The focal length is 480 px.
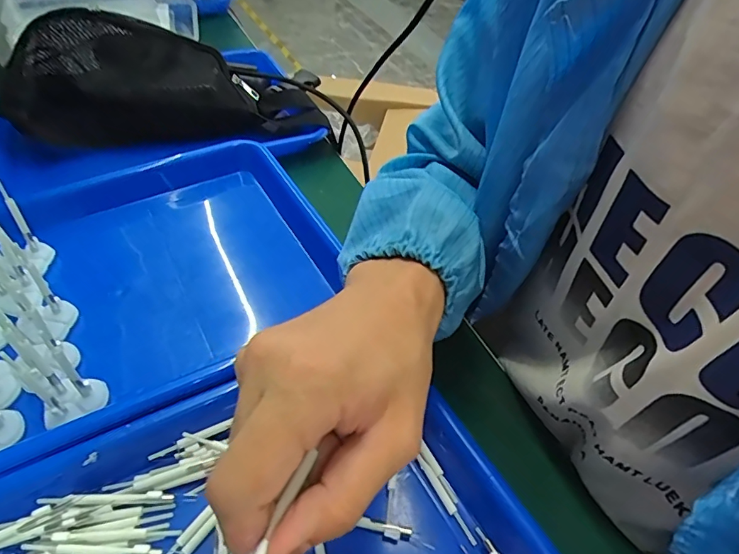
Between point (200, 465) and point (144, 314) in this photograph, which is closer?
point (200, 465)

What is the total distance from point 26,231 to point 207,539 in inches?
11.27

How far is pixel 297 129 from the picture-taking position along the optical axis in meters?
0.522

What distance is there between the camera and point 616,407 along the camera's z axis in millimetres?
224

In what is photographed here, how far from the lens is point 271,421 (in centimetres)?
15.8

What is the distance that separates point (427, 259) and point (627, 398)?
0.111 meters

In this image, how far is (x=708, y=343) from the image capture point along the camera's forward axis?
0.594 ft

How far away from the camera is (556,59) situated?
0.695ft

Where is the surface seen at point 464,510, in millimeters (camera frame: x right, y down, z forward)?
(53, 132, 269)

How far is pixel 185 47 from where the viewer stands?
52.7 cm

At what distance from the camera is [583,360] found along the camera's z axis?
0.263 meters

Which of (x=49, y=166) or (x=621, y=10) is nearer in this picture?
(x=621, y=10)

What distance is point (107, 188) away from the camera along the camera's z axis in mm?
430

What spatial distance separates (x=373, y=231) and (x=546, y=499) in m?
0.203

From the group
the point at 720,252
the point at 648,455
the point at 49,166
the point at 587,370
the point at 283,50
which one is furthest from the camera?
the point at 283,50

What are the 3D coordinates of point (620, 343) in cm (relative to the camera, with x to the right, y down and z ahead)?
(11.9, 3.2, 23.2)

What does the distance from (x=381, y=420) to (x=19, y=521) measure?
0.702 feet

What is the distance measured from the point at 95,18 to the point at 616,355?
63.4 cm

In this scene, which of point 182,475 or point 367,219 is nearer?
point 182,475

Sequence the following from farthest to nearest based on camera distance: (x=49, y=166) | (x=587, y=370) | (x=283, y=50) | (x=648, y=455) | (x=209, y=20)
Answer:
(x=283, y=50)
(x=209, y=20)
(x=49, y=166)
(x=587, y=370)
(x=648, y=455)

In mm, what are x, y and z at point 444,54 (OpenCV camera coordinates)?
(54, -160, 350)

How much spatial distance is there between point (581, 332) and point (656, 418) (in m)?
0.058

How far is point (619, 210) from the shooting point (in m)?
0.214
